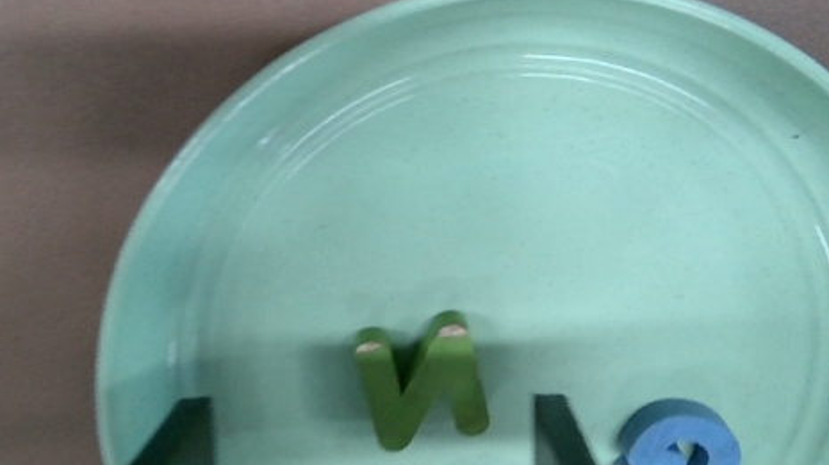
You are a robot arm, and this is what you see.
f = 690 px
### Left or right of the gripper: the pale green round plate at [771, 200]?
Right.

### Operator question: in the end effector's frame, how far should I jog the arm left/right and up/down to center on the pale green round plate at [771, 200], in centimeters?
9.7 cm right, 5.1 cm up.

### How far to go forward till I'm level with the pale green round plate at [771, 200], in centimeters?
0.8 cm.

